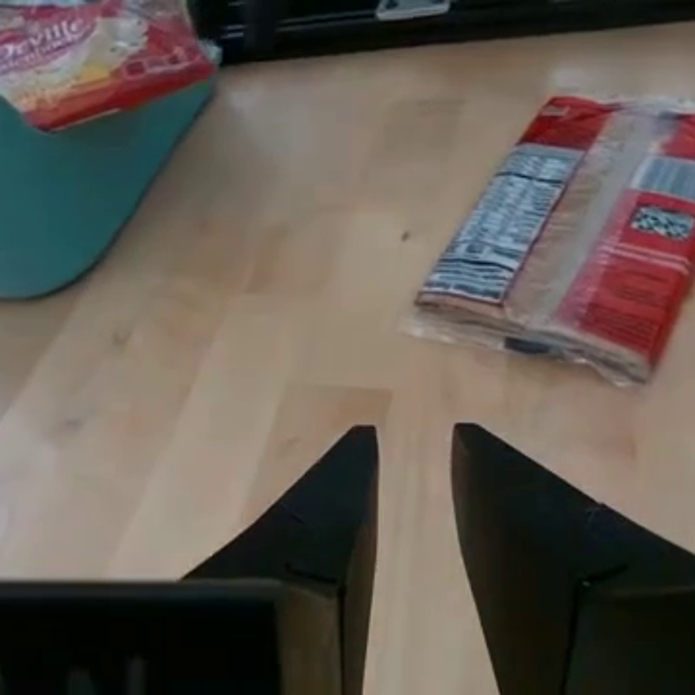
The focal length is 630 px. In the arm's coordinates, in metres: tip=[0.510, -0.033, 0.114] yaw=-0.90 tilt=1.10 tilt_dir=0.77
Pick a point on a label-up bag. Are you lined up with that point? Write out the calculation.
Label-up bag: pixel (593, 232)
Where the gripper would land if it went straight down: (464, 660)
Gap right in the picture ~ 0.077 m
Gap up in the picture ~ 0.163 m
Picture right, in the arm's axes = (cos(yaw), sin(yaw)) = (cos(-0.90), sin(-0.90)) = (0.622, -0.783)
Picture up, in the arm's axes = (-sin(yaw), cos(yaw)) = (0.783, 0.622)
Move = gap right * picture right + gap up * picture up = 0.077 * (0.622, -0.783) + 0.163 * (0.783, 0.622) = (0.176, 0.041) m
Target = tip + move = (0.510, -0.033) + (0.176, 0.041) = (0.686, 0.008) m
Length of the move = sqrt(0.176**2 + 0.041**2) = 0.181 m
Lined up (within 0.02 m)? 0.181 >= 0.02, so no
